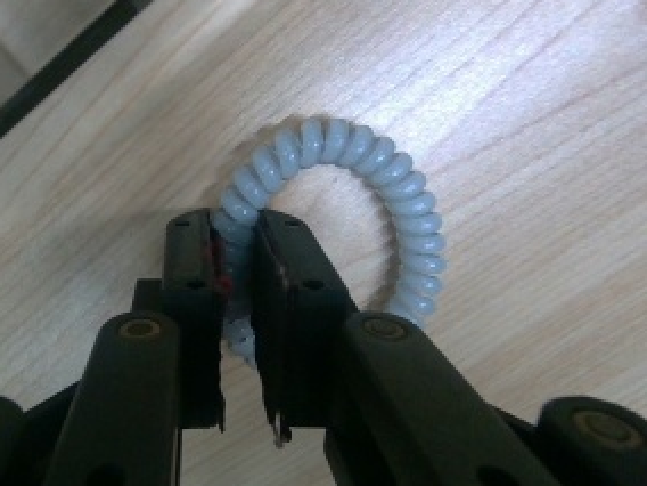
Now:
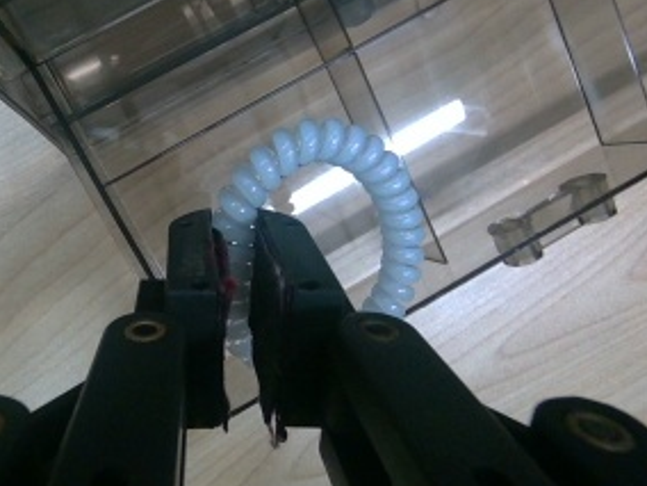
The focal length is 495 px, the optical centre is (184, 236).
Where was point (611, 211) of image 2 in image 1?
out of view
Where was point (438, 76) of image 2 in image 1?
out of view
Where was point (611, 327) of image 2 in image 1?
out of view
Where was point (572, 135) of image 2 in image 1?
out of view
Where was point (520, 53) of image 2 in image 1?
out of view
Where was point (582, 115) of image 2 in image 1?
out of view
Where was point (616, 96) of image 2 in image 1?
out of view
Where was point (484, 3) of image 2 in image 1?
out of view
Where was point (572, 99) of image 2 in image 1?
out of view
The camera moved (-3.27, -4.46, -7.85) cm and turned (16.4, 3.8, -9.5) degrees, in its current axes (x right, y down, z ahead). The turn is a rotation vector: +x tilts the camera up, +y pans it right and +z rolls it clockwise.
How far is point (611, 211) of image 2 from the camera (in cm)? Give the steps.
Same point in image 1: out of view, so can't triangulate
Depth by eye ~ 14.0 cm
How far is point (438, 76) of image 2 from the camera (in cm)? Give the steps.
Same point in image 1: out of view, so can't triangulate
Depth by eye ~ 18.0 cm
